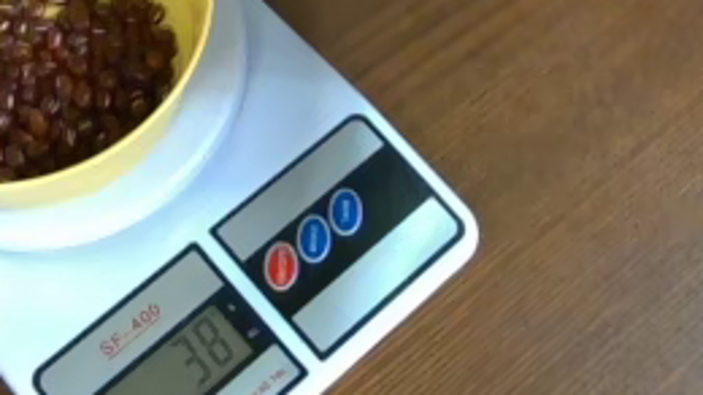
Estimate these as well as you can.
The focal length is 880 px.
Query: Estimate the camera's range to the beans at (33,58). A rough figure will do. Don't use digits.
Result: twenty-seven centimetres
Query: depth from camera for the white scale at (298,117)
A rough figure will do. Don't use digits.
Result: thirty-one centimetres
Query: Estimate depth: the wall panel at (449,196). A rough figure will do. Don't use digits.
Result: can't see any wall panel
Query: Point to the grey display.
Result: (179,366)
